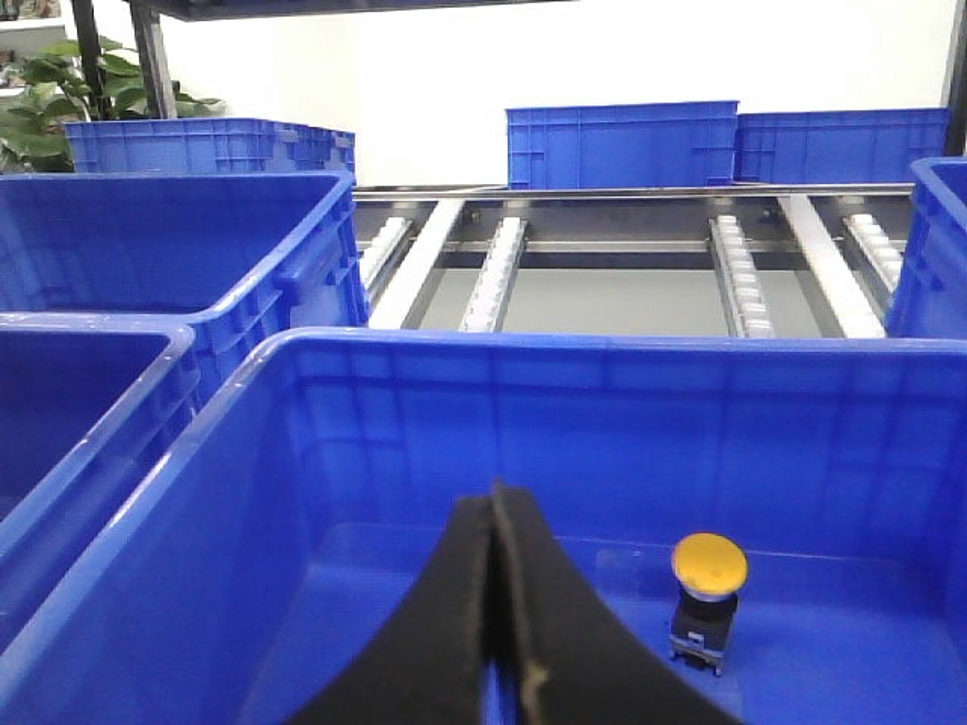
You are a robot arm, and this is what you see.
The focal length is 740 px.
- Suppose the image is cut in two down the middle and only the left piece is saved. Is the part of the blue bin near 263,552 in the saved piece?
- yes
- In a top-bottom mirrored copy of this photo, which side shows the blue box near 659,144, left or right?
- right
